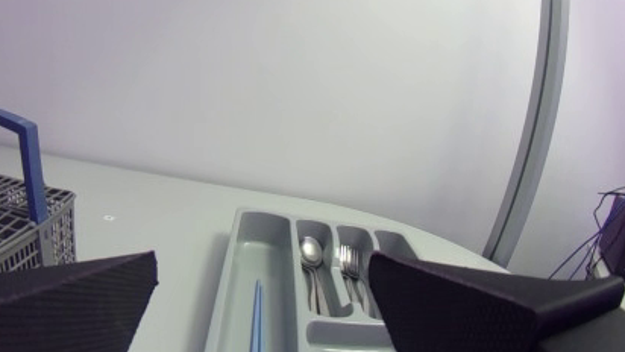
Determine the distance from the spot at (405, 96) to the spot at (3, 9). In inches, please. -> ~43.2 in
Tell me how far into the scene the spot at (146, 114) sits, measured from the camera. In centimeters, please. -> ~72.3 cm
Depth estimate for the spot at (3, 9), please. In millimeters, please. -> ~563 mm
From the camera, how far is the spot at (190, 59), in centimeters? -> ~70.3 cm
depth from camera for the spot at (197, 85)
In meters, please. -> ~0.722 m
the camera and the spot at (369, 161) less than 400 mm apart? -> No
